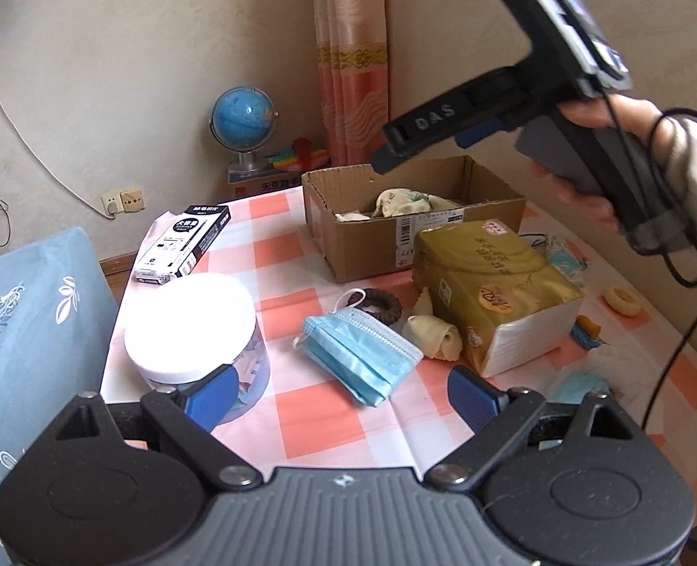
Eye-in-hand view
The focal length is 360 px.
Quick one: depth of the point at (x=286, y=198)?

20.0in

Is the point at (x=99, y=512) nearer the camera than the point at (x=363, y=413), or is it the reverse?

the point at (x=99, y=512)

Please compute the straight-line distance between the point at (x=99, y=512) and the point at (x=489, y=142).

26.0in

